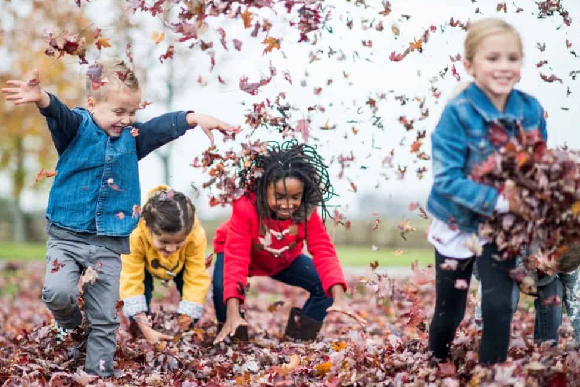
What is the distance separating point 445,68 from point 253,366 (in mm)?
2371

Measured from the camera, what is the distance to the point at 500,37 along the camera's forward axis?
284 centimetres

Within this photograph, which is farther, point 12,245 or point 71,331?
point 12,245

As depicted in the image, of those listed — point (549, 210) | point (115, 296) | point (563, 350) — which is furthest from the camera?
point (115, 296)

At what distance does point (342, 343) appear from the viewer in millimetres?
3936

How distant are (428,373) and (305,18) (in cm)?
214

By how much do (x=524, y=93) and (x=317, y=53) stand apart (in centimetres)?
196

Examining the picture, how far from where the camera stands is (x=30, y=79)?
11.4ft

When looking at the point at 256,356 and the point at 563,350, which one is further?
the point at 256,356

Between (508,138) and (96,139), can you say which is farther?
(96,139)

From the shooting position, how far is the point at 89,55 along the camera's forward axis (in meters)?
17.3

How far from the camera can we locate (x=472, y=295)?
413 cm

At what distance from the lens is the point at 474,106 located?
288 cm

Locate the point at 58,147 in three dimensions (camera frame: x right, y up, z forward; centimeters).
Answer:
(-142, 28, 393)

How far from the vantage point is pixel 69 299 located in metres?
3.85

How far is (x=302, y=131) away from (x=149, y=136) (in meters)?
1.01

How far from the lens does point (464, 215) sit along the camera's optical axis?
2907mm

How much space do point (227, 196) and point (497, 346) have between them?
2.43m

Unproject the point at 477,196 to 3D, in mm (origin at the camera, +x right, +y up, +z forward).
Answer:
(809, -14, 2753)

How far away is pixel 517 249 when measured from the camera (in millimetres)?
2773

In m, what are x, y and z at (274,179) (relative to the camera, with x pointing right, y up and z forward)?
(-0.11, 0.10, 4.59)

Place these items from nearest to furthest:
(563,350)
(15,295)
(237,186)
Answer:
1. (563,350)
2. (237,186)
3. (15,295)

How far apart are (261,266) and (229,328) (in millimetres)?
645
